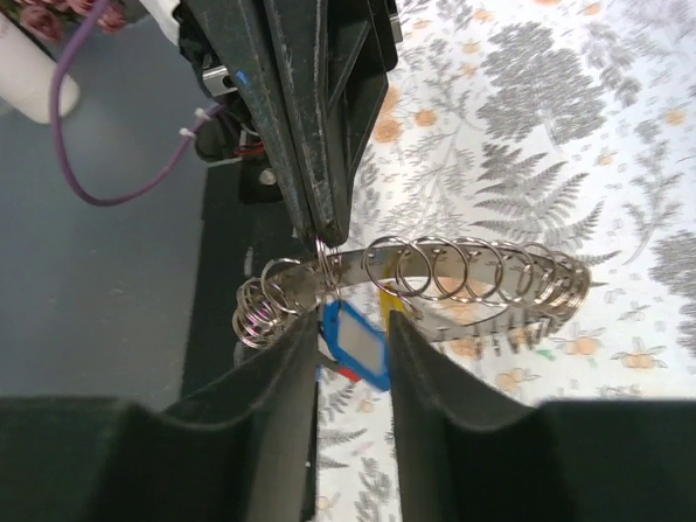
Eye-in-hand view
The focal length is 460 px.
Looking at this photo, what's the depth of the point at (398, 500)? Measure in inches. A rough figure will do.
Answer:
About 12 inches from the camera.
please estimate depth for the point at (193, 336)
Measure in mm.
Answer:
412 millimetres or so.
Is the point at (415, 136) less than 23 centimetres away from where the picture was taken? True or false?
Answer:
False.
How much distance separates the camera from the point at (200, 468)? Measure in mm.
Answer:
Maybe 47 millimetres.
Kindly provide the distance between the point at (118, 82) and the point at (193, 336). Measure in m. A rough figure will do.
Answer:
I'd say 0.40 metres.
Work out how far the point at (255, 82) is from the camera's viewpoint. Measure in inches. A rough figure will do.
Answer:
Around 5 inches.
